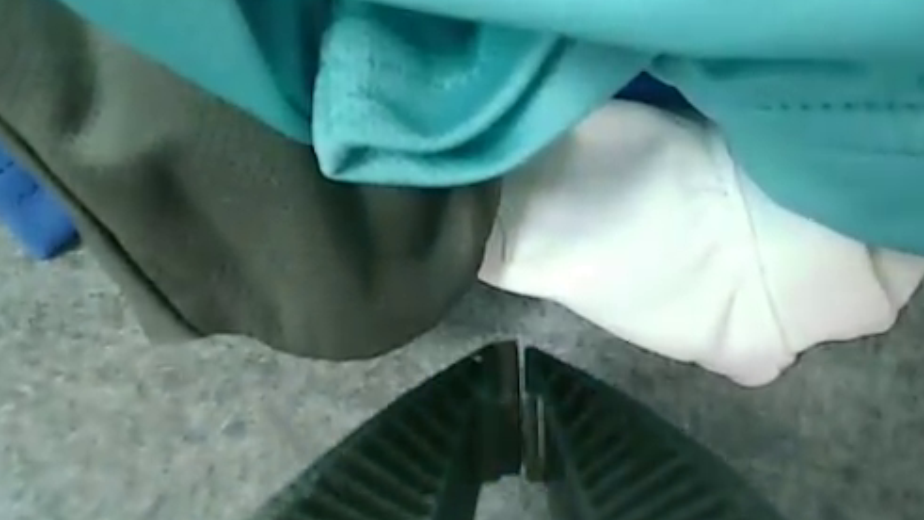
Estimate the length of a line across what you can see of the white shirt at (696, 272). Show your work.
Real size: about 3.5 cm
Edge pixels: (662, 354), (739, 172)
Size in the image = sqrt((739 - 662)^2 + (354 - 172)^2) = 198 px
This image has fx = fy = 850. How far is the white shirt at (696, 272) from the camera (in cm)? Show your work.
Depth = focal length * real size / size in the image = 850 * 3.5 / 198 = 15.0 cm
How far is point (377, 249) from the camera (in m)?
0.125
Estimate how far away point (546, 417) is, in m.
0.117
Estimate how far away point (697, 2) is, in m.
0.082
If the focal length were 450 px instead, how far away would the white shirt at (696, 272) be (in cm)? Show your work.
Depth = focal length * real size / size in the image = 450 * 3.5 / 198 = 8.0 cm
